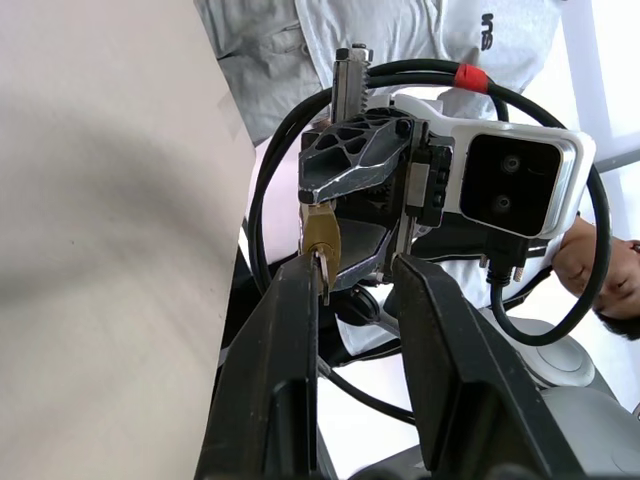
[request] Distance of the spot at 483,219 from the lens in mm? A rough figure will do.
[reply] I'd estimate 180 mm.
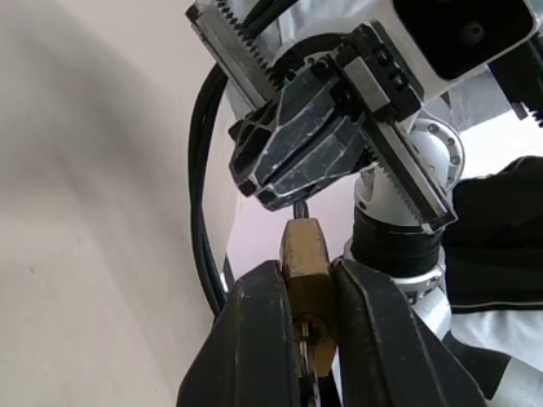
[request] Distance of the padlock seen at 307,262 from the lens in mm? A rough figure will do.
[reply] I'd estimate 101 mm.
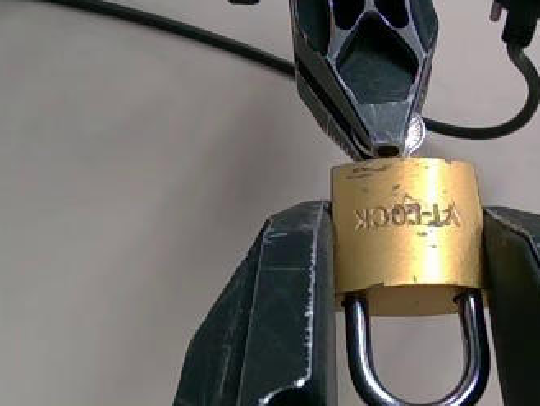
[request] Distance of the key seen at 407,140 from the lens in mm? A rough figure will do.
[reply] I'd estimate 113 mm.
